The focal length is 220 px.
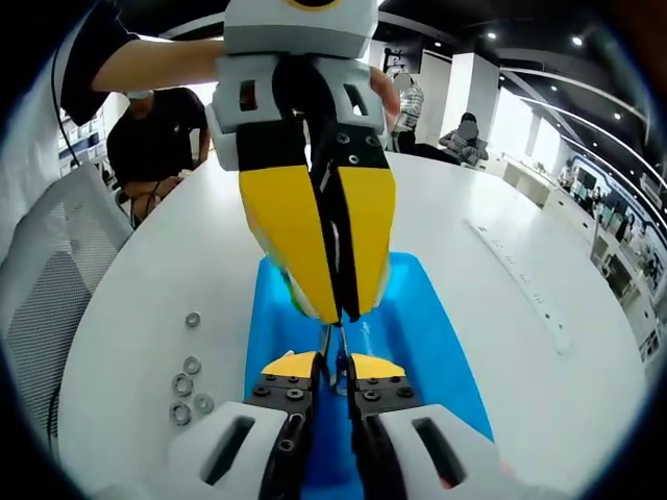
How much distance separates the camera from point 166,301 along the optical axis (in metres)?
0.17

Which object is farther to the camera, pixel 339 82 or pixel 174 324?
pixel 174 324

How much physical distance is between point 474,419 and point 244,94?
0.640 ft

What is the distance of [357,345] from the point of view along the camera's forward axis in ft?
0.53

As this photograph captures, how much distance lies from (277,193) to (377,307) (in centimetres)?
15.6

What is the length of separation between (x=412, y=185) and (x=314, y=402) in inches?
18.64

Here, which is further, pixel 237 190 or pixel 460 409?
pixel 237 190

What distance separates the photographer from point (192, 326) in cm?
15.5

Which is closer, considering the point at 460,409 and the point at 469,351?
the point at 460,409

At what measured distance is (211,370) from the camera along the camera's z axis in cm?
13.0

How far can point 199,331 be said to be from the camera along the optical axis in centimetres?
15.3

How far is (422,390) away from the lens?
13.1 cm

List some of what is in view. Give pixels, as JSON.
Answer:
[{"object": "thin tweezers", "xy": [336, 350]}]

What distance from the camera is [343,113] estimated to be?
0.08 m

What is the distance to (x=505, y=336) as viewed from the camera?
6.72 inches

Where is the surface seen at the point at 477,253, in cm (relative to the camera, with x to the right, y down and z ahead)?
(21.2, -0.3, 28.0)

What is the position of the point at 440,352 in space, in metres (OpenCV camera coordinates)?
(0.069, 0.064, 0.124)

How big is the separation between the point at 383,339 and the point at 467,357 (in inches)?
3.27
